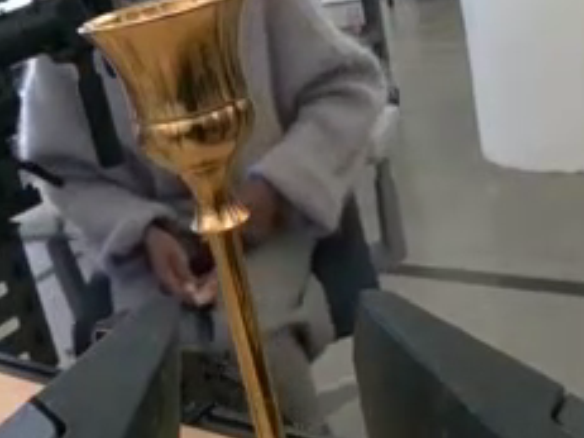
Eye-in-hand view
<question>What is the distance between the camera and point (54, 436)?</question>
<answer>6.6 cm.</answer>
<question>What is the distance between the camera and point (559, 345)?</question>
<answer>176.4 cm.</answer>
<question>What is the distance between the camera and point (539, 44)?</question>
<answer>231.3 cm.</answer>
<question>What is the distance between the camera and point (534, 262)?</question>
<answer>212.2 cm.</answer>
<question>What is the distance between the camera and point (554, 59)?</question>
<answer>231.8 cm.</answer>
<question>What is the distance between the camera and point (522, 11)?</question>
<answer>229.3 cm.</answer>
